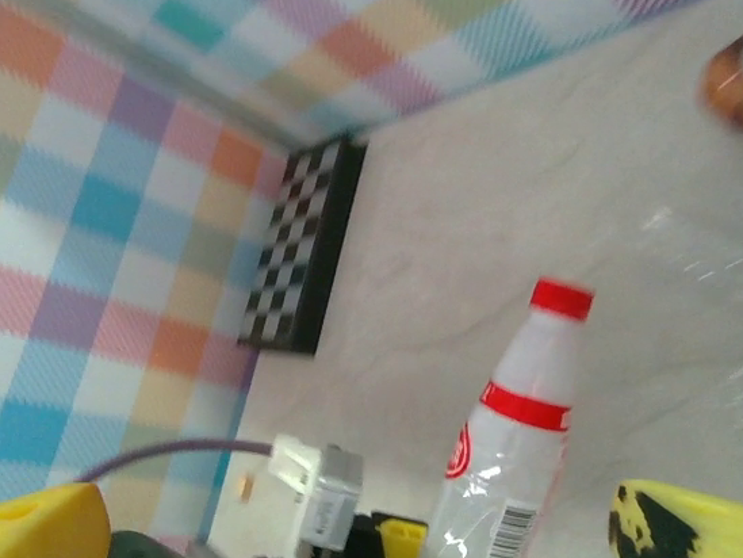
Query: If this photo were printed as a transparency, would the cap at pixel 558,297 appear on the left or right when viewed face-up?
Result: Right.
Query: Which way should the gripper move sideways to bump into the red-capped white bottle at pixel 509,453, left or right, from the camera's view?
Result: Right.
